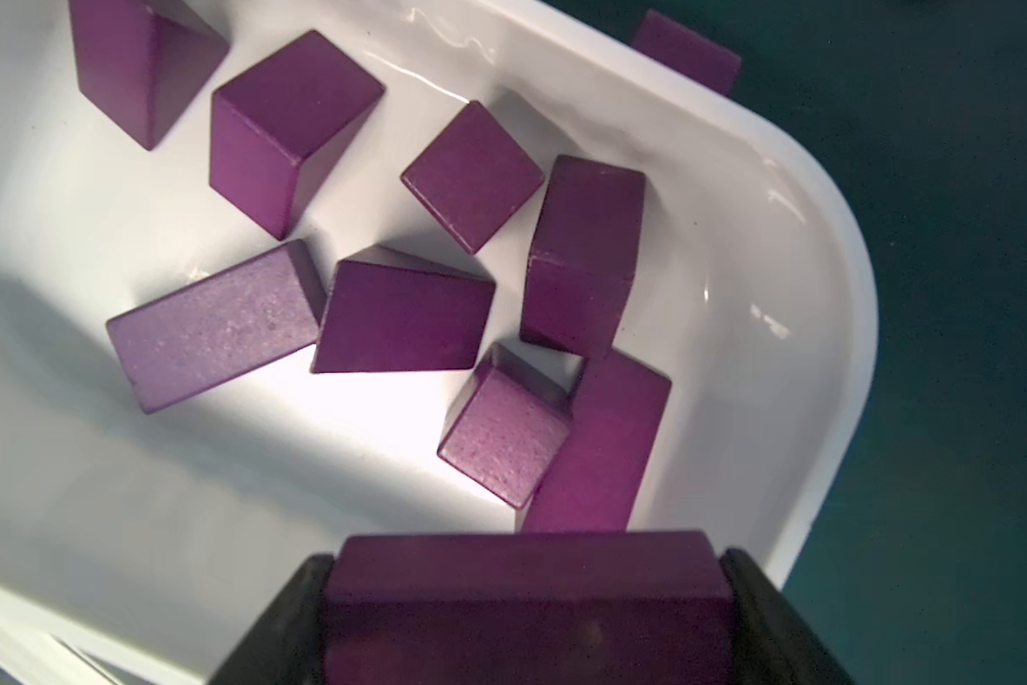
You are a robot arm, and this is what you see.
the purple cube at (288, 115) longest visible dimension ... 5.5 cm.
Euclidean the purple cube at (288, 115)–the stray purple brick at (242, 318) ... 5.8 cm.
